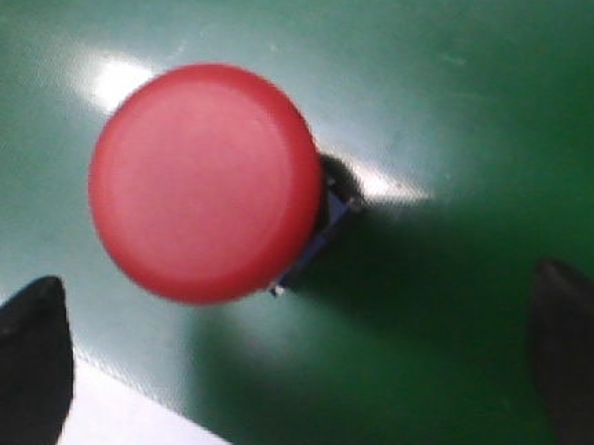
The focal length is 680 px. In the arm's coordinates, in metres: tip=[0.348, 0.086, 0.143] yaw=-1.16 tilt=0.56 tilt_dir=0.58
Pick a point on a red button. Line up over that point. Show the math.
Red button: pixel (207, 172)
Where the gripper would land: (334, 305)
Error right in the image ≈ -0.009 m
Error up in the image ≈ 0.022 m
Image right, in the arm's axes = (cos(yaw), sin(yaw)) = (cos(-1.16), sin(-1.16)) = (0.399, -0.917)
Image up, in the arm's axes = (-sin(yaw), cos(yaw)) = (0.917, 0.399)
Move = error right × image right + error up × image up = -0.009 × (0.399, -0.917) + 0.022 × (0.917, 0.399) = (0.017, 0.017) m
New position = tip + move = (0.348, 0.086) + (0.017, 0.017) = (0.365, 0.103) m
Length of the move = √(0.017² + 0.017²) = 0.024 m
Lined up before moving (within 0.02 m)? 0.024 ≥ 0.02, so no
